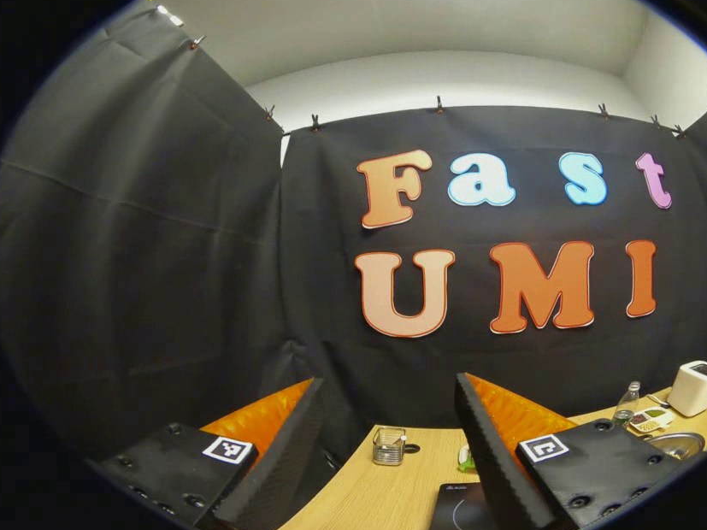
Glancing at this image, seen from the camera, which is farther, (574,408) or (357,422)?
(357,422)

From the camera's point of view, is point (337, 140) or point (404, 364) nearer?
point (404, 364)

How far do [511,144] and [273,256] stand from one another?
0.949 metres

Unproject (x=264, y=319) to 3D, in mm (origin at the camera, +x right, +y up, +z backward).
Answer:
(-289, -198, -835)

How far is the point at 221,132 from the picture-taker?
71.1 centimetres

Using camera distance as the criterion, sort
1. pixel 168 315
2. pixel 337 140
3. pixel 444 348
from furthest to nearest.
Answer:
pixel 337 140 > pixel 444 348 > pixel 168 315

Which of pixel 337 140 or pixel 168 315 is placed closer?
pixel 168 315

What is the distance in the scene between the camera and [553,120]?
27.05 inches

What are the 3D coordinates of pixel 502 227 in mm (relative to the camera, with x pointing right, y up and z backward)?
(434, 123, -709)

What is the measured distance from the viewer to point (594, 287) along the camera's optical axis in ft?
1.874

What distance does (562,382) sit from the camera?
0.559 m

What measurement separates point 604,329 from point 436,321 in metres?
0.546

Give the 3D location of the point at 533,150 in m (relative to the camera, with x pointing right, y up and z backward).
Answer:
(0.599, 0.442, -0.704)

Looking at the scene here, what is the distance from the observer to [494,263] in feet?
2.305

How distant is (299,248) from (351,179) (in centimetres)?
33.2

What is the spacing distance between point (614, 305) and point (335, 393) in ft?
3.168

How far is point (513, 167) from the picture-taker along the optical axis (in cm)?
72.2

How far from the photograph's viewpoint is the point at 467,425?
0.334 feet

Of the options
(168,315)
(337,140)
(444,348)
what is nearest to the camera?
(168,315)

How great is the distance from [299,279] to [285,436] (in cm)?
85.6

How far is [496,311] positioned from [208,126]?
1.056 m

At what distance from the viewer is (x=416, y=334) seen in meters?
0.758

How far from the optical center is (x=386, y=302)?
80.7 cm
